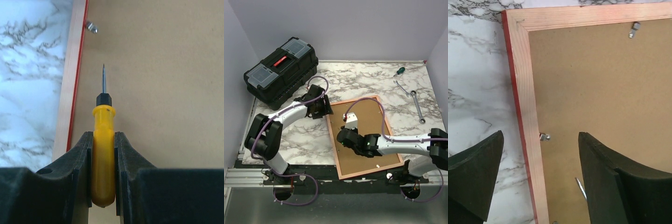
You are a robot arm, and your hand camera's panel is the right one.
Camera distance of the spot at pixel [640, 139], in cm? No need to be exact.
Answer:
29 cm.
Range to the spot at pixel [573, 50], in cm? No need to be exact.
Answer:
18 cm.
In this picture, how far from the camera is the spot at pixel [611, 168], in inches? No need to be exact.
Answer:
3 in.
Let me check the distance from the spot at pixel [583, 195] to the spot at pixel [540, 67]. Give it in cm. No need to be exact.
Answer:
21 cm.
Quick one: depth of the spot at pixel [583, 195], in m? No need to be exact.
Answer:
0.28 m.
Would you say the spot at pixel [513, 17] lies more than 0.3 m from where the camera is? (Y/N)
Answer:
N.
